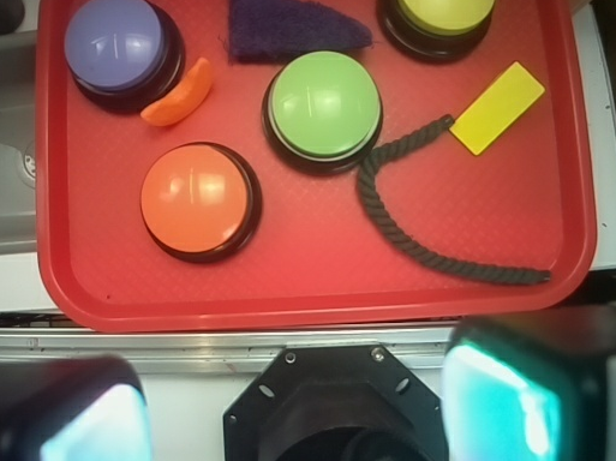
The span of the flat yellow wedge block along its longest direction is 6.8 cm.
The Euclidean distance from the round pale green dome button at [322, 105] to the dark blue folded cloth at [285, 16] measures 7.3 cm.
The flat yellow wedge block is approximately 3.2 cm in width.
The round pale green dome button at [322, 105] is approximately 8.1 cm in width.
The red plastic tray at [297, 293] and the lilac dome button at [117, 40] sit about 21.9 cm from each other.
